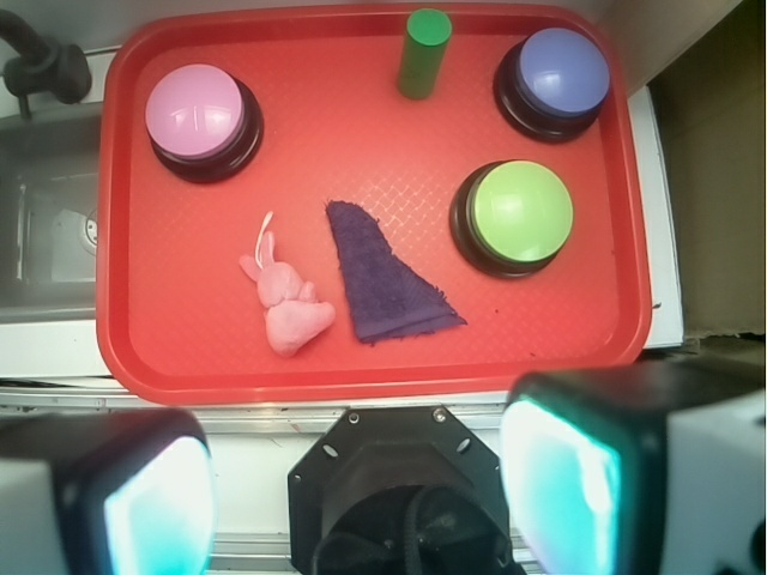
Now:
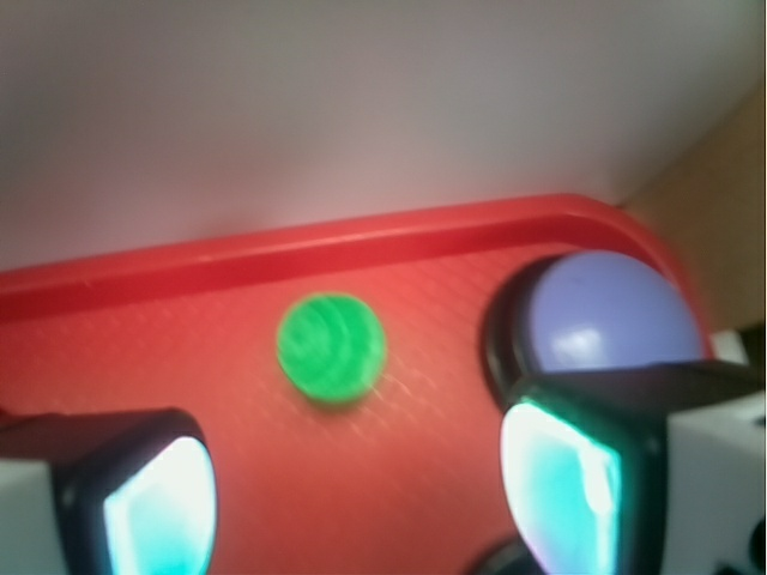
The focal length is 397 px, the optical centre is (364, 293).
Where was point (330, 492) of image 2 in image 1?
[412, 132]
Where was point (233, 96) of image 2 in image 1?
out of view
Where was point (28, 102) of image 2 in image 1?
out of view
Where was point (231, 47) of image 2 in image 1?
out of view
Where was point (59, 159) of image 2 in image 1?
out of view
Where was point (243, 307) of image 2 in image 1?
[377, 44]
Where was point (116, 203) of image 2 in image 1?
out of view
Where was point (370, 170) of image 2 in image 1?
out of view
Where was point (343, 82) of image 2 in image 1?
out of view
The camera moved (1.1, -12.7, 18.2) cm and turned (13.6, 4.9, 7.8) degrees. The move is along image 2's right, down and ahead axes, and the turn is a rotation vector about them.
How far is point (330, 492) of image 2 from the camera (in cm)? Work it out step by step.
Match in image 1: (412, 132)
Lens distortion: small
With the camera's turn undone = (412, 132) rotated by (-13.6, -4.9, -7.8) degrees = (361, 232)
Shift in y = 232 - 492 = -260 px
Pixels from centre = 232 - 293 = -61 px
Depth = (focal length * move down - pixels from centre * move ahead) / shift = (397 * (-12.7) - (-61) * 18.2) / (-260) = (-5041.9 - (-1110.2)) / (-260) = -3931.7 / (-260) = 15.1 cm
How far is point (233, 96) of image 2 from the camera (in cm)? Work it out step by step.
Match in image 1: out of view, so can't triangulate
Depth by eye ~ 10.6 cm
